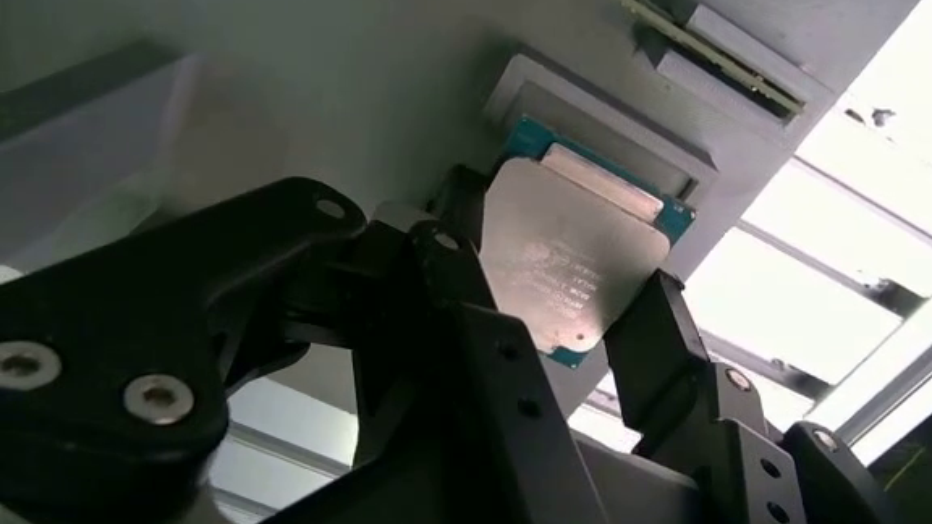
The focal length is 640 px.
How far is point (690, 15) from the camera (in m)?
0.13
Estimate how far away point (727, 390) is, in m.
0.11
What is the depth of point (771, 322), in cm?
20.0
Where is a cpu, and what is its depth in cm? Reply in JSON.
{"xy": [575, 245], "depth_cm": 14.2}
